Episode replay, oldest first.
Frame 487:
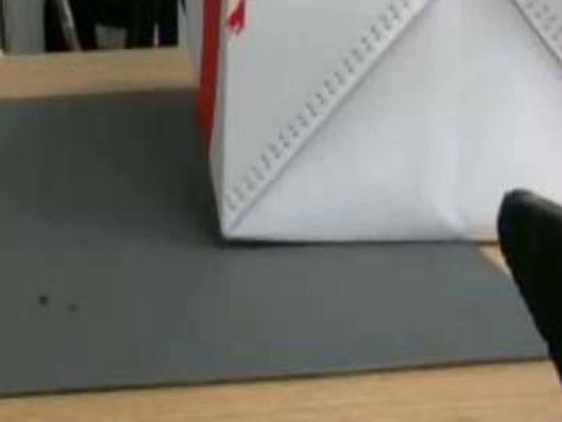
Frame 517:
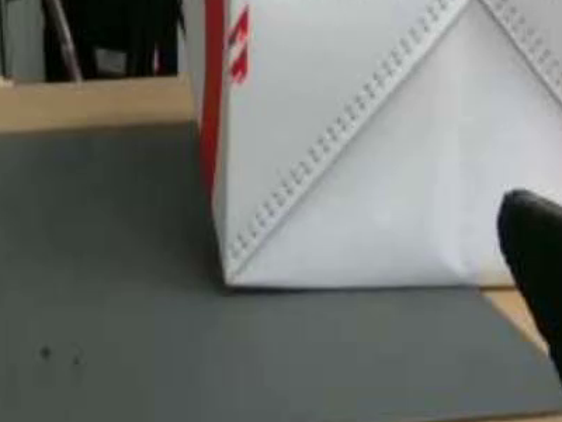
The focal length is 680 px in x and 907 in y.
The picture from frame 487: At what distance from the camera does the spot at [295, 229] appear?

It's roughly 29.6 cm from the lens.

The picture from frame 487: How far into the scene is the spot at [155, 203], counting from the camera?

It's about 34.0 cm away.

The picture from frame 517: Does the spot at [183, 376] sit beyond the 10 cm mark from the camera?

Yes

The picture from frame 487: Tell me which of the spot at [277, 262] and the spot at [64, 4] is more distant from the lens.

The spot at [64, 4], it's more distant.

